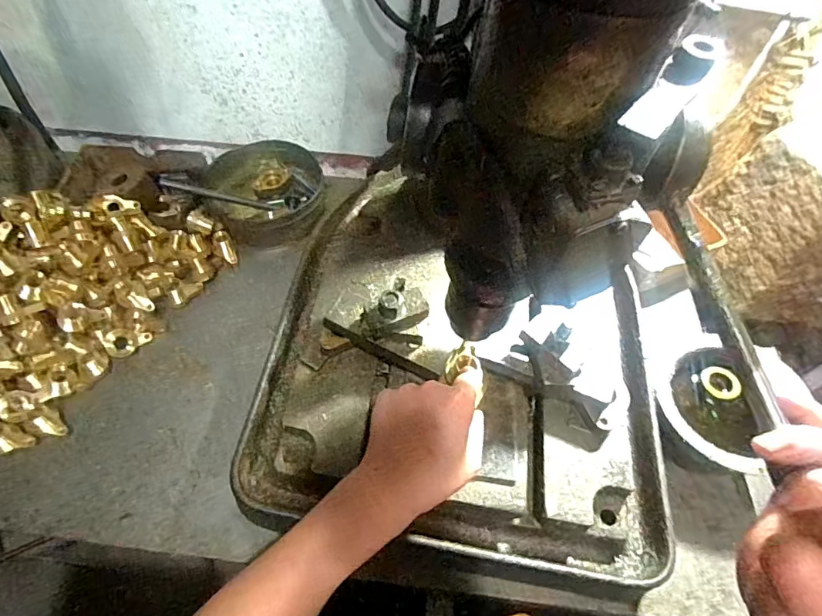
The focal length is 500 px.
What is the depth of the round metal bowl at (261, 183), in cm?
67.5
